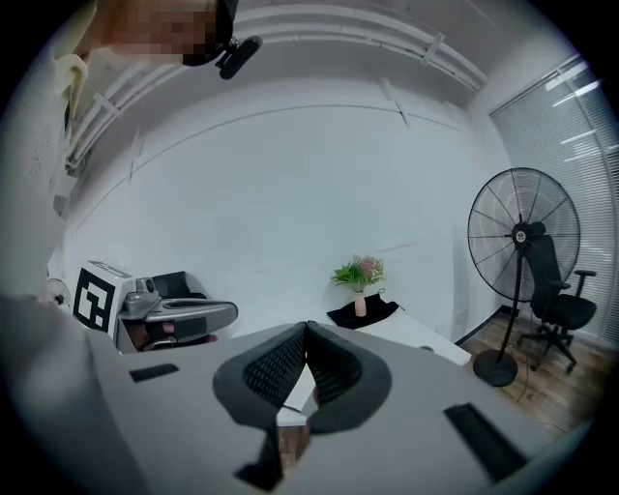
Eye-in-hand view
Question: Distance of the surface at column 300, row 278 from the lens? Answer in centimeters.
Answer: roughly 80.2 cm

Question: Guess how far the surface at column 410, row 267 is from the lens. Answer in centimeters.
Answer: roughly 82.6 cm

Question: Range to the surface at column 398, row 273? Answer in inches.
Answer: roughly 32.4 in

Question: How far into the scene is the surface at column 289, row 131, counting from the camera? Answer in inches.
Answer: roughly 30.9 in

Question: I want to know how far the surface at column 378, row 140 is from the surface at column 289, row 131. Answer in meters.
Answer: roughly 0.604 m

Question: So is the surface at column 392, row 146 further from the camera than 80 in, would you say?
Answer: nope

